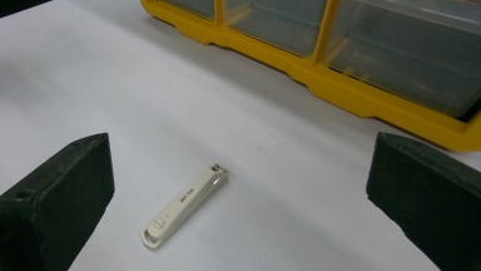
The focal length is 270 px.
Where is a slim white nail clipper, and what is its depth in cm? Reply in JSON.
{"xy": [173, 216], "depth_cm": 17.3}
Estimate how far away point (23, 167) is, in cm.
21.8
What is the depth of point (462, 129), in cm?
18.9
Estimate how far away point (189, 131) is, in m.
0.24
